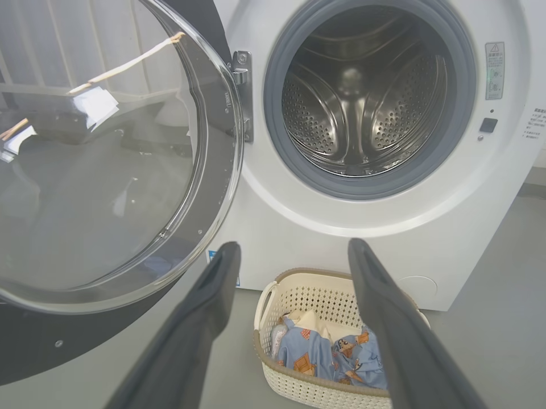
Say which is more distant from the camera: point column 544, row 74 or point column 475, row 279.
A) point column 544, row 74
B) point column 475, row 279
B
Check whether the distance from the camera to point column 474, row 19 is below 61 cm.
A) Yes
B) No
A
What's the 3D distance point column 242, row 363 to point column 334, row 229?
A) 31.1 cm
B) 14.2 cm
A
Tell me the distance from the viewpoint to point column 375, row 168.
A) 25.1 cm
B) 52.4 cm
B
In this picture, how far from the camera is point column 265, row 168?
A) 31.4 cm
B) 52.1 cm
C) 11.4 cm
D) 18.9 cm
B
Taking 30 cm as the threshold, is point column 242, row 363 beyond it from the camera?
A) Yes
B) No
A
